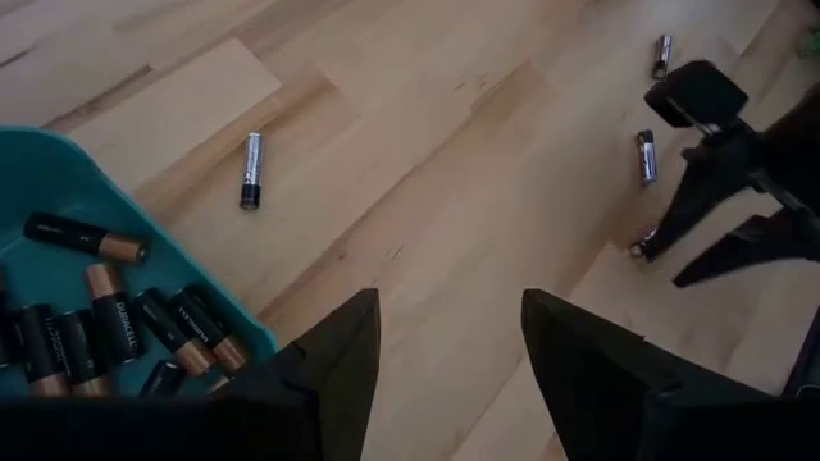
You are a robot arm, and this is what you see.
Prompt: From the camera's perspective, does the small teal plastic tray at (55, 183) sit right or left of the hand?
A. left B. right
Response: A.

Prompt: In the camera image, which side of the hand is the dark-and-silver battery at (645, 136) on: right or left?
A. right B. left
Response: A.

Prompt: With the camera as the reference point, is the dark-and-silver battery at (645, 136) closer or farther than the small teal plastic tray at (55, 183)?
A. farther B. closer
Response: A.

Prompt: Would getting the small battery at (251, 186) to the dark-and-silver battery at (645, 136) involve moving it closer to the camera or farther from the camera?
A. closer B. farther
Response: B.

